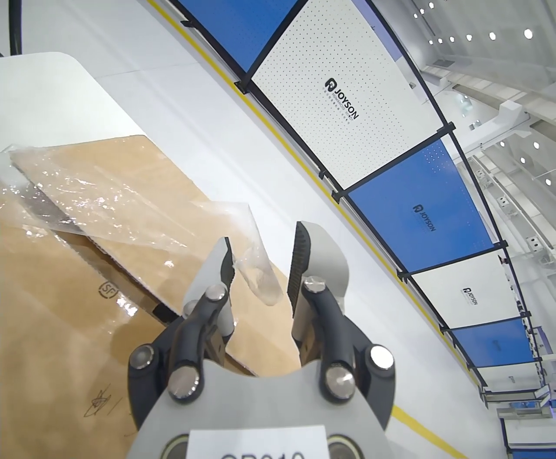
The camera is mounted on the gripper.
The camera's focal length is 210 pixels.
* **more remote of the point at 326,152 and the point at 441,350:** The point at 441,350.
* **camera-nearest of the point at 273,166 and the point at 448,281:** The point at 273,166.
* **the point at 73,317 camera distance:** 0.11 meters.
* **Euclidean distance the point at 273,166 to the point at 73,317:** 1.77 meters.
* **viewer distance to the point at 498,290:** 2.29 meters.
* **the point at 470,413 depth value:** 2.55 meters.
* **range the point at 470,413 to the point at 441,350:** 1.00 meters.
